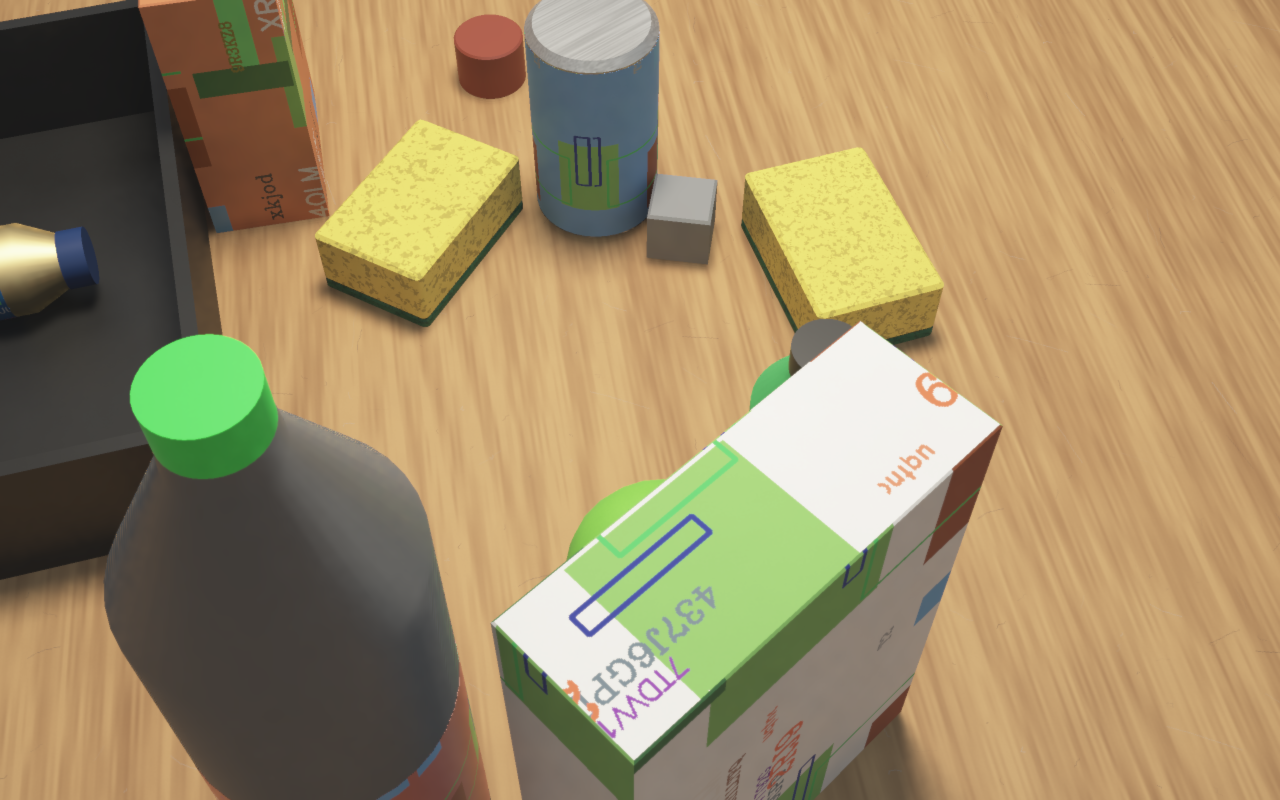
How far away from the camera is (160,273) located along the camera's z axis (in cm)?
75.4

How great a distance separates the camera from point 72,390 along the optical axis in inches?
27.91

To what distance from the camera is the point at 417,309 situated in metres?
0.725

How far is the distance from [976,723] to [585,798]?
0.771 feet

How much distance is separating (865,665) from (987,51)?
488 mm

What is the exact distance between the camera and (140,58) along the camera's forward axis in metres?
0.798

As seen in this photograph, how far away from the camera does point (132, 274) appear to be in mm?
754

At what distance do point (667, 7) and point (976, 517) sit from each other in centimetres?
39.6

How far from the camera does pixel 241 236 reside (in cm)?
77.4

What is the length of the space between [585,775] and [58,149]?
22.02 inches

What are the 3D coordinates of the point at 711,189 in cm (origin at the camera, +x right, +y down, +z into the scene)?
(3.7, -11.0, 75.0)

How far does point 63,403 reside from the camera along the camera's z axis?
0.704 m

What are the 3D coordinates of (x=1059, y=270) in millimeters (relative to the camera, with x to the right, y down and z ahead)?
(223, -69, 760)

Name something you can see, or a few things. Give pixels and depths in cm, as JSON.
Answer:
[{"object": "sponge", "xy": [840, 246], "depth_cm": 71.7}, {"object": "can", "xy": [594, 112], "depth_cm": 69.7}]

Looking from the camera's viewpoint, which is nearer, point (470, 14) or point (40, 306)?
point (40, 306)

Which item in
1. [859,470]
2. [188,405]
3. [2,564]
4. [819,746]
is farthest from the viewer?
[2,564]

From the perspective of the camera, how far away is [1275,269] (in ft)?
2.497

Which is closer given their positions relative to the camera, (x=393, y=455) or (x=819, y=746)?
(x=819, y=746)
